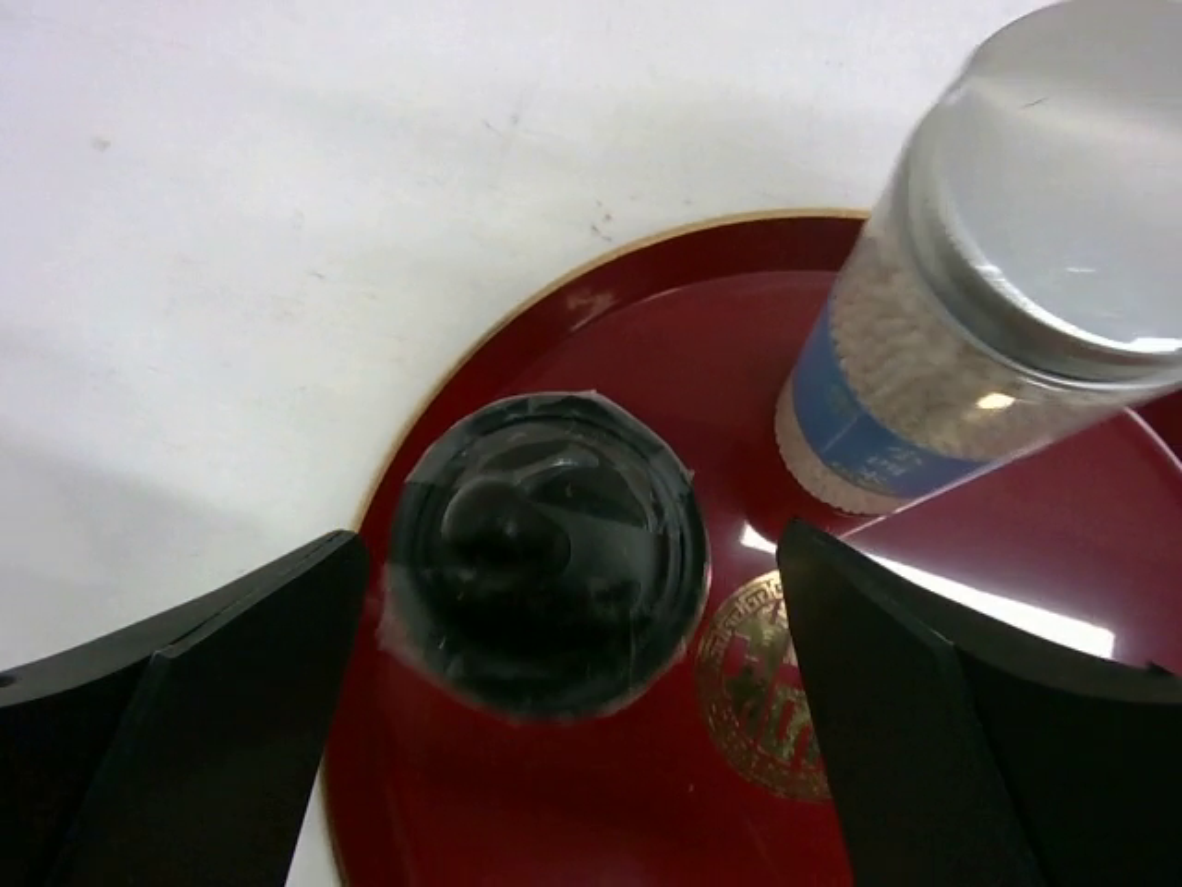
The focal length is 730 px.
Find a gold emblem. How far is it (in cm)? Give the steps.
Pixel: (767, 682)
Edges: (729, 598), (774, 793)
Size in the image = √((774 - 729)² + (793 - 598)²) = 200 px
Physical size ≈ 6.1 cm
Depth = focal length × physical size / size in the image = 730 × 6.1 / 200 = 22.3 cm
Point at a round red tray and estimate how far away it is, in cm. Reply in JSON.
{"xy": [554, 814], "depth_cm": 23.0}
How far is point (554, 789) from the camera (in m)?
0.231
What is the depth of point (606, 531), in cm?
13.4
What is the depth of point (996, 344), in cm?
10.8
